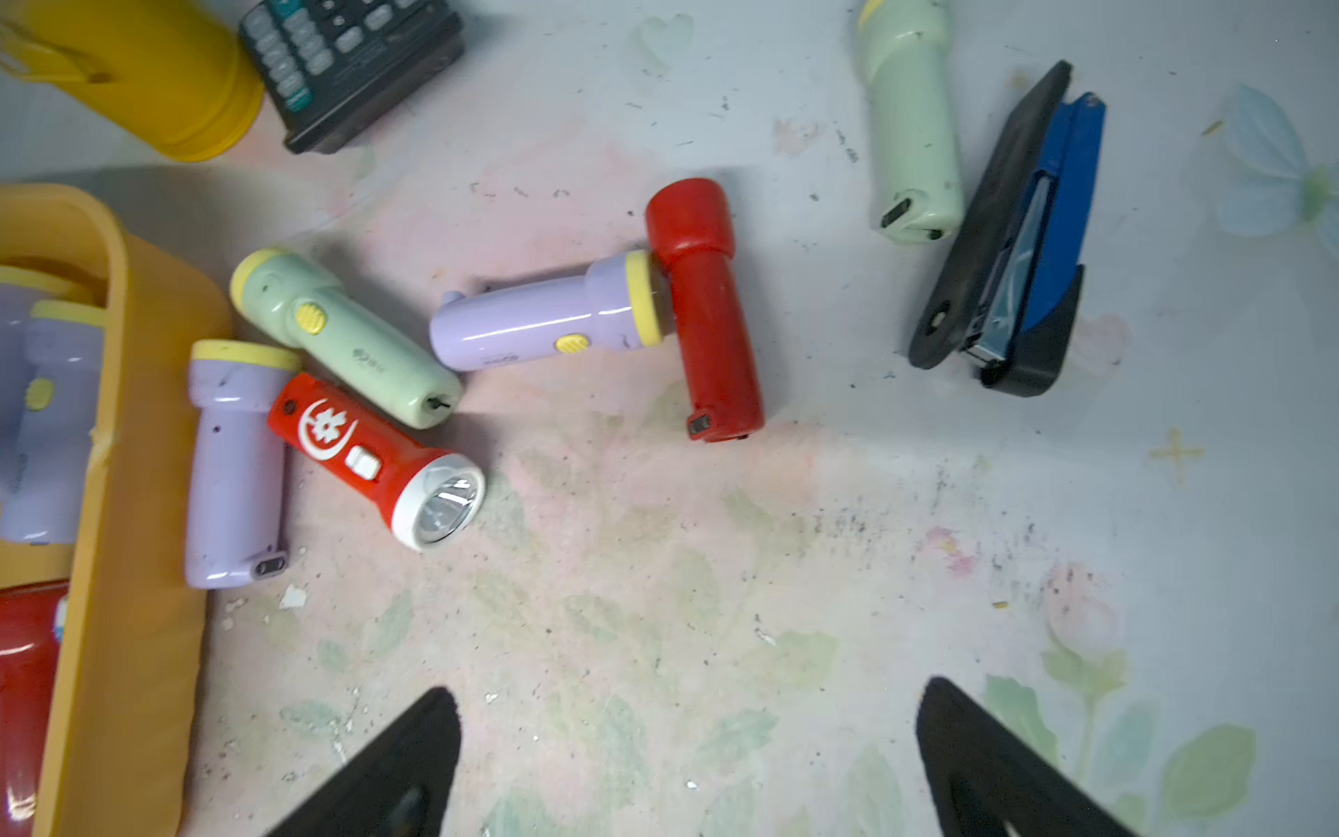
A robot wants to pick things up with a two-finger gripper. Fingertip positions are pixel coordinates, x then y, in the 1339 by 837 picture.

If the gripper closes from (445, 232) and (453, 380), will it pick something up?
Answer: No

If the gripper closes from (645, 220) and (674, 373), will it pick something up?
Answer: No

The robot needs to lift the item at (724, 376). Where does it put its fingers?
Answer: [[543, 266], [561, 400]]

